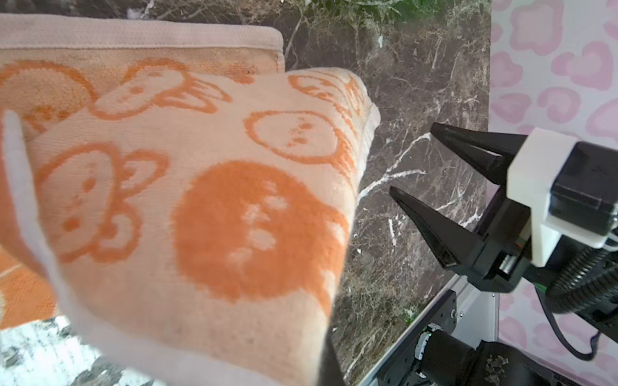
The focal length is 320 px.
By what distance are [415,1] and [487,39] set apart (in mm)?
212

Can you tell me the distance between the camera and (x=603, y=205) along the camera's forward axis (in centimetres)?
14.7

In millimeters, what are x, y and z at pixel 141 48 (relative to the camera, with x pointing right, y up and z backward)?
(-99, 79, -179)

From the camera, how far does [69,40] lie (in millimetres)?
158

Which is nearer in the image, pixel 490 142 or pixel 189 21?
pixel 189 21

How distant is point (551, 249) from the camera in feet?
0.686

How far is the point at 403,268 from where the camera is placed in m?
0.434

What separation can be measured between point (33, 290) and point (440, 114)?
43.9 cm

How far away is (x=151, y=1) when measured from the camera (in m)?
0.179

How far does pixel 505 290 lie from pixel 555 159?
0.322 ft

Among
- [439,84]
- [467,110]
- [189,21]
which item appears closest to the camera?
[189,21]

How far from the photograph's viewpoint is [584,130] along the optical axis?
52.3 cm

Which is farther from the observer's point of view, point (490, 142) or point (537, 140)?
point (490, 142)

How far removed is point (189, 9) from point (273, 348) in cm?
19.5

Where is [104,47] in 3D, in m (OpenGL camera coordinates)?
(-0.113, 0.075, -0.168)

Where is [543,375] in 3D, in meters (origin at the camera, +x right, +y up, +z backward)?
(0.268, -0.192, -0.393)

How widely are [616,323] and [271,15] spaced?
306 mm

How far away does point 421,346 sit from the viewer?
0.468 meters

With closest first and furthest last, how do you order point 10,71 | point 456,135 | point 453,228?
point 10,71 → point 453,228 → point 456,135

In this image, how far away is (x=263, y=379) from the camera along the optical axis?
7.5cm

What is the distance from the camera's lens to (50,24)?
0.496 feet

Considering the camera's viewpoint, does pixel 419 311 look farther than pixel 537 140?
Yes
